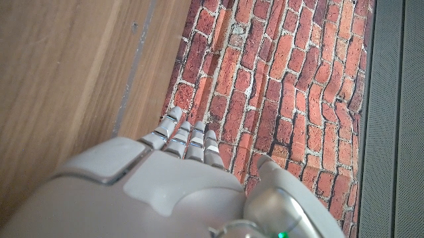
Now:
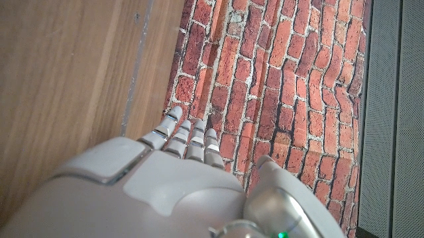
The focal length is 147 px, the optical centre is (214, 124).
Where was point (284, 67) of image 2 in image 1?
[284, 80]
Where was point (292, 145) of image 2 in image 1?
[289, 158]
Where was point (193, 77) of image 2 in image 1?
[193, 85]
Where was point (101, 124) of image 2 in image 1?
[88, 131]
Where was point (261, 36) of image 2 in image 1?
[262, 49]
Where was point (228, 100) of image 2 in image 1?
[227, 110]
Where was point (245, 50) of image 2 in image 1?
[246, 61]
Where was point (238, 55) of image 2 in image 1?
[239, 66]
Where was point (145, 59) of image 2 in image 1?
[142, 66]
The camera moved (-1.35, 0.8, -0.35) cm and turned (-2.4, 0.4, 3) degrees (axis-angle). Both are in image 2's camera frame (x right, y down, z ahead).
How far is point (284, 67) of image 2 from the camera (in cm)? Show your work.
In image 1: (284, 80)
Lens distortion: small, but non-square pixels can throw off triangulation
Depth by eye ≈ 61.9 cm
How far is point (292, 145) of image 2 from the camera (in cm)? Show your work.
In image 1: (289, 158)
Lens distortion: small
Corrected for the turn = (289, 158) rotated by (2.4, -0.4, -3) degrees = (289, 148)
Shift in x = 289 − 292 = -3 px, too small to triangulate
Depth by eye ≈ 57.2 cm
